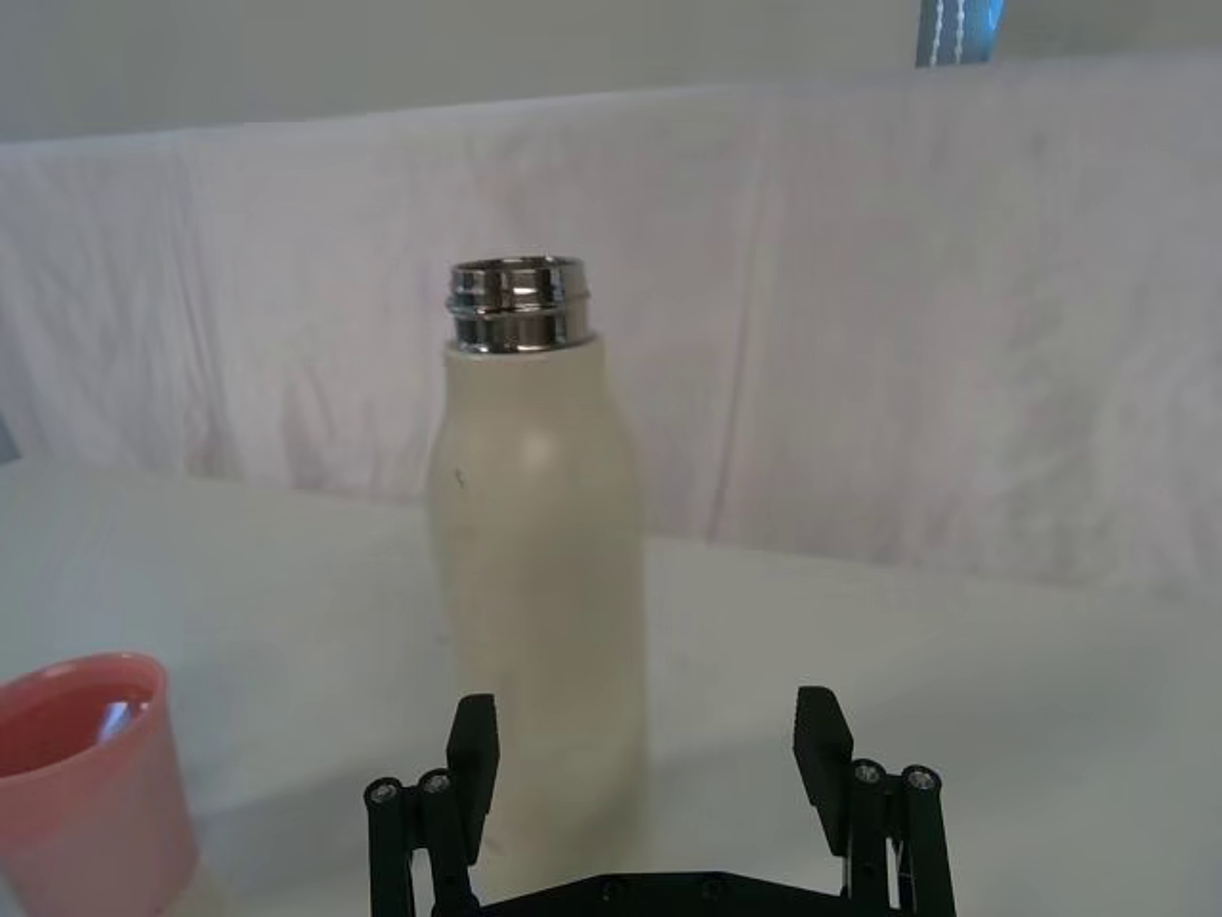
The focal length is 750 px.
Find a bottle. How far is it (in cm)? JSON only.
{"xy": [531, 469], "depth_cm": 20.5}
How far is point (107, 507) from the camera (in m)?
0.648
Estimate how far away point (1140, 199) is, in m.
0.431
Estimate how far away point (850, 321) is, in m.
0.506
